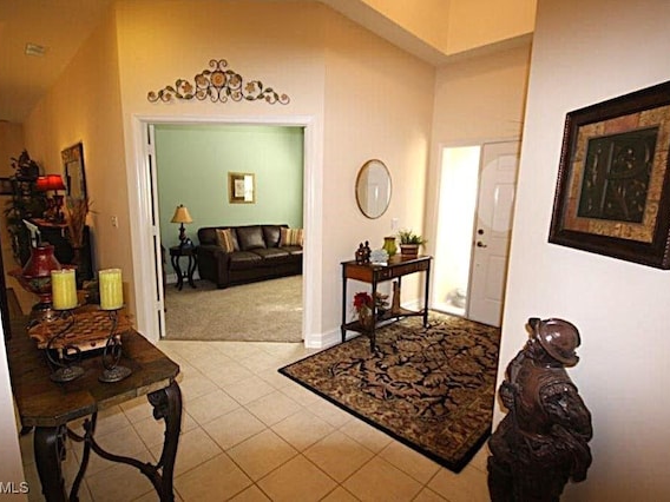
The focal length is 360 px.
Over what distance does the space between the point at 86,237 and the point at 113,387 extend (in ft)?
12.2

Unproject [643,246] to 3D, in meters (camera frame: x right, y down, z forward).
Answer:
(0.90, -0.01, 1.08)

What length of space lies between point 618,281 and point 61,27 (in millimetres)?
4766

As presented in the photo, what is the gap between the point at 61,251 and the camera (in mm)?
4074

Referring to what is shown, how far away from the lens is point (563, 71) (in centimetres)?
144

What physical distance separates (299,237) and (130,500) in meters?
5.20

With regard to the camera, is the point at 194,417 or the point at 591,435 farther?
the point at 194,417

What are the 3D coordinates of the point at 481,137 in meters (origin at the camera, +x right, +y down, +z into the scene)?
(1.61, -1.25, 3.99)

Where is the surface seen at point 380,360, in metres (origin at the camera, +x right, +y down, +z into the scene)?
(0.40, 0.96, 3.16)

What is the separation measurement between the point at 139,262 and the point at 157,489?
2171 mm

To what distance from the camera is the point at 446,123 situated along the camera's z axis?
4.27 meters

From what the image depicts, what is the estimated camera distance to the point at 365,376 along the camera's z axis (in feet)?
9.40

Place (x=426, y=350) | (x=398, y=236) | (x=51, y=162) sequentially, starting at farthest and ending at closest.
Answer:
(x=51, y=162), (x=398, y=236), (x=426, y=350)

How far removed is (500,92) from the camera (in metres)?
3.83

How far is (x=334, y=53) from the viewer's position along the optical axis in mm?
3165

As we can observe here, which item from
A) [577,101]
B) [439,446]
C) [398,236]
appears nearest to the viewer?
[577,101]

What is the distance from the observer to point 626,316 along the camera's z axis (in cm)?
117

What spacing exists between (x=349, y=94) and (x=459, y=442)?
2917mm

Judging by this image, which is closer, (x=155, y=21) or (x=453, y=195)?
(x=155, y=21)

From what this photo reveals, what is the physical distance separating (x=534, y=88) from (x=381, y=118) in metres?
2.29

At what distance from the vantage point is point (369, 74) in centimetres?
351

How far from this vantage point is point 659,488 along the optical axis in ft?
3.47

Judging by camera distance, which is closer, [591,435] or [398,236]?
[591,435]
